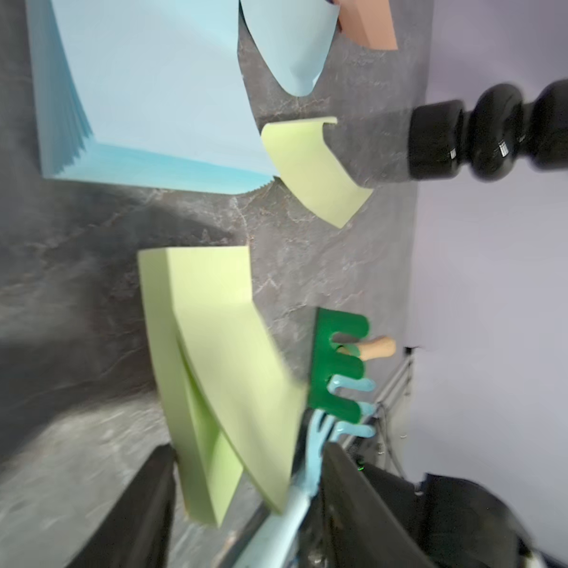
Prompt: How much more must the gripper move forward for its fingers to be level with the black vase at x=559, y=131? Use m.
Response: 0.295m more.

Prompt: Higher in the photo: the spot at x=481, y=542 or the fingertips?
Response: In the photo, the fingertips appear higher than the spot at x=481, y=542.

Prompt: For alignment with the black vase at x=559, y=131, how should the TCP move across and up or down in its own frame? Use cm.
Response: Move 32.9cm to the right and 6.8cm up.

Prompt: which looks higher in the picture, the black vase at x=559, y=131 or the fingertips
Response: In the picture, the black vase at x=559, y=131 appears higher than the fingertips.

